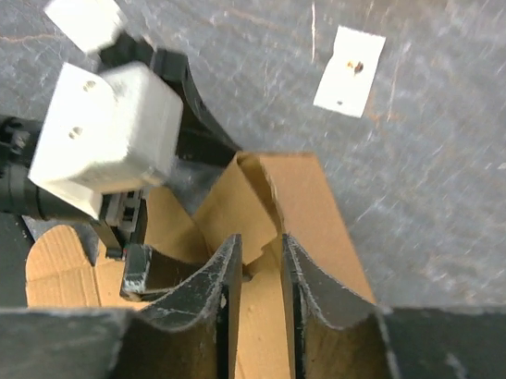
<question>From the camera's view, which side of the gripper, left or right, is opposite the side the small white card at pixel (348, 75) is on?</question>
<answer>left</answer>
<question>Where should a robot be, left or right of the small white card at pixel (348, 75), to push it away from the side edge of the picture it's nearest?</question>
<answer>right</answer>
